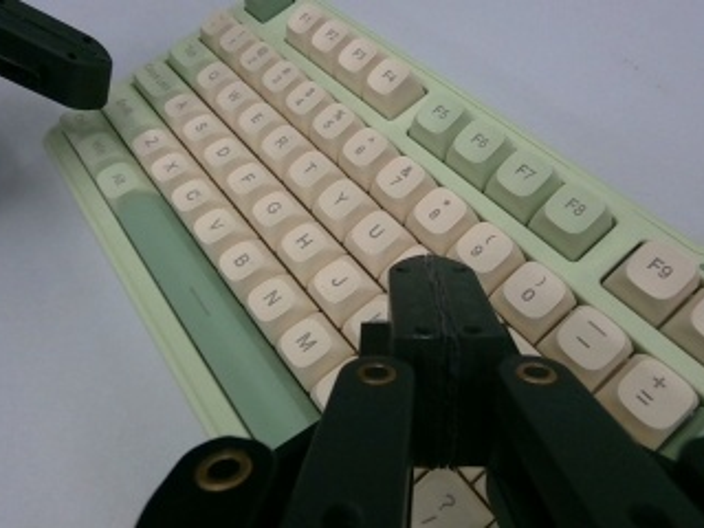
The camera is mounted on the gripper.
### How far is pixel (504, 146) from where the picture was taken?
15.0 cm

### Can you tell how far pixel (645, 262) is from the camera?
12.2 cm

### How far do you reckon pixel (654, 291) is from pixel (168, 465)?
15.5 cm

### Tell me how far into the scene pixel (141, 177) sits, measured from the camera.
19.3 cm

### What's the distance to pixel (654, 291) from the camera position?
11.9 cm

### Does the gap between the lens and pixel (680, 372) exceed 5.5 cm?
yes

